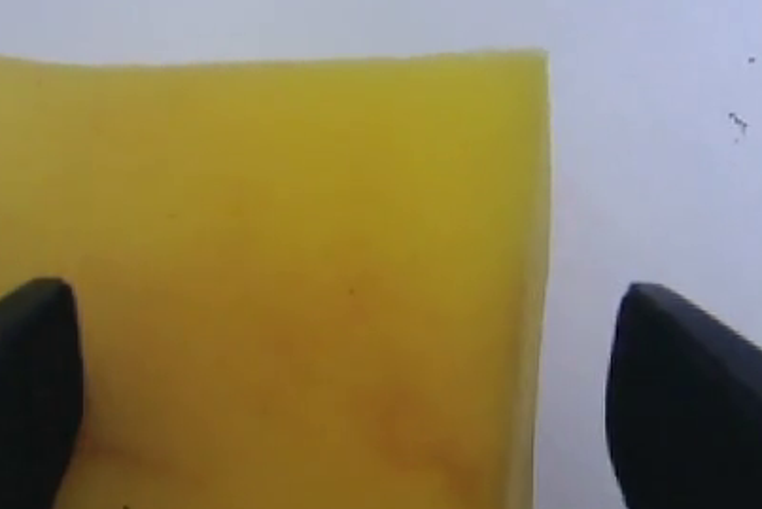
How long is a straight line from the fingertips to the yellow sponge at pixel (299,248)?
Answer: 2.0 centimetres, roughly.
